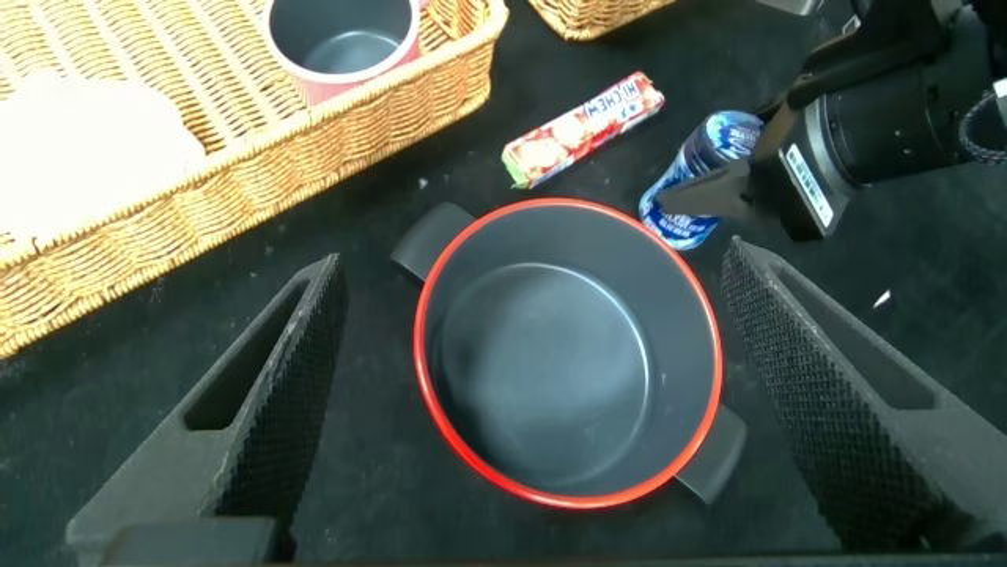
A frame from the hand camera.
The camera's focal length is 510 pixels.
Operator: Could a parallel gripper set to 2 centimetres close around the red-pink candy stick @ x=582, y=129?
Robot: No
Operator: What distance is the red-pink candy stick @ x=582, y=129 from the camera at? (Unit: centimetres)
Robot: 34
